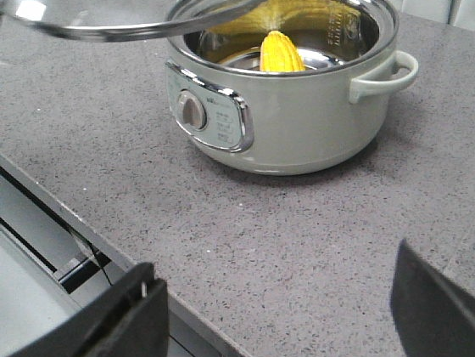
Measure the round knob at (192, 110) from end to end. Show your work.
Actual size ≈ 3.3 cm
Opposite edges: (192, 93), (192, 126)
Apparent size = 126 − 93 = 33 px
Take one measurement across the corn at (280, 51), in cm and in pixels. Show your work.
Actual size ≈ 4.4 cm
Opposite edges: (260, 51), (297, 51)
Apparent size = 297 − 260 = 37 px
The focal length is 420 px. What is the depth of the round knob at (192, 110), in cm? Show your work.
Distance = focal length × actual size ÷ apparent size = 420 × 3.3 ÷ 33 = 42.0 cm
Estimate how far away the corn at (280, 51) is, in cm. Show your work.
Distance = focal length × actual size ÷ apparent size = 420 × 4.4 ÷ 37 = 49.9 cm
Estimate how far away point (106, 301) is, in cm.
9.1
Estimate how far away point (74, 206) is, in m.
0.431
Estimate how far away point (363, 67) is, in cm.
37.0
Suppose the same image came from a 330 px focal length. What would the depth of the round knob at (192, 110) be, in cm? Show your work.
Distance = focal length × actual size ÷ apparent size = 330 × 3.3 ÷ 33 = 33.0 cm
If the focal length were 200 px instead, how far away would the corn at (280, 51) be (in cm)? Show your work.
Distance = focal length × actual size ÷ apparent size = 200 × 4.4 ÷ 37 = 23.8 cm
